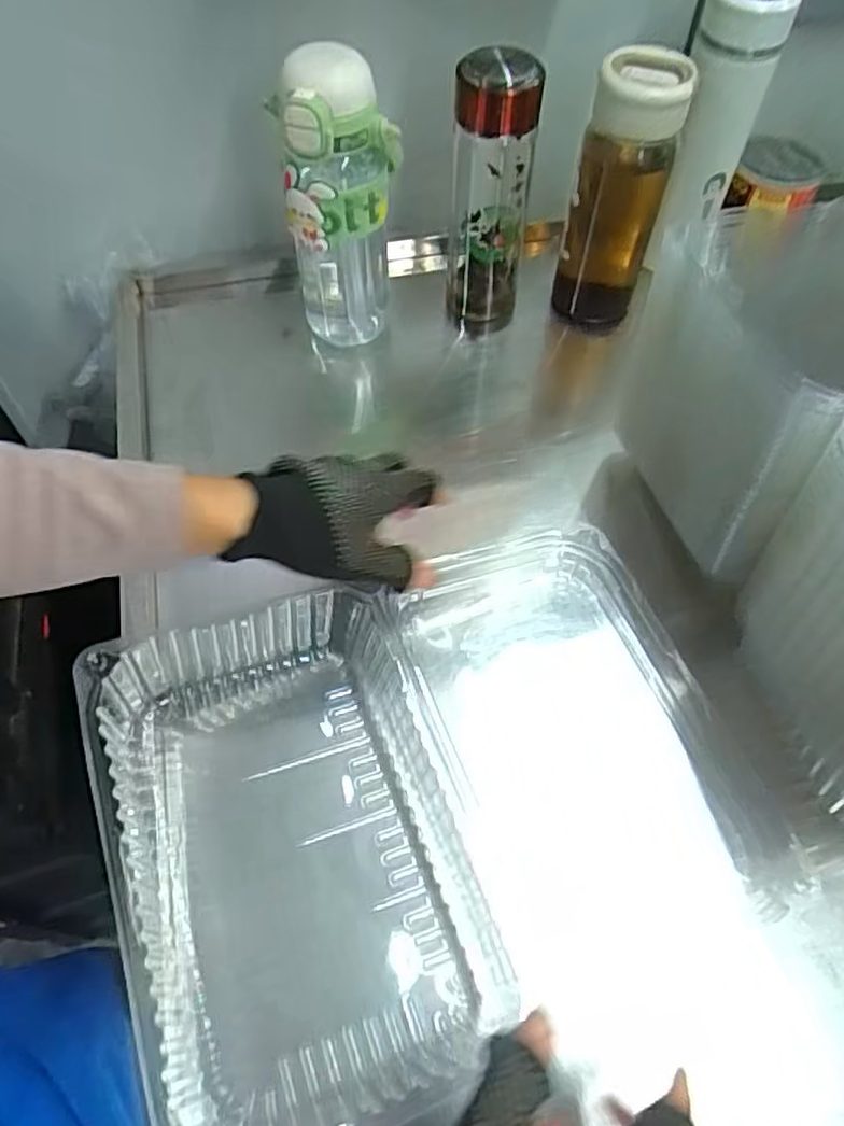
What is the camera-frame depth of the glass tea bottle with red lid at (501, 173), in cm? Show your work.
Edge pixels: (501, 45), (490, 334)
True size across the line of sight ≈ 24.1 cm
Size in pixels = √((501 − 490)² + (334 − 45)²) = 289 px
Focal length ≈ 740 px
Depth = focal length × true size ÷ size in pixels = 740 × 24.1 ÷ 289 = 61.7 cm
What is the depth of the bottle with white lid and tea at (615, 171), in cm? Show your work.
Edge pixels: (658, 46), (575, 327)
True size across the line of sight ≈ 23.9 cm
Size in pixels = √((658 − 575)² + (327 − 46)²) = 293 px
Depth = focal length × true size ÷ size in pixels = 740 × 23.9 ÷ 293 = 60.4 cm
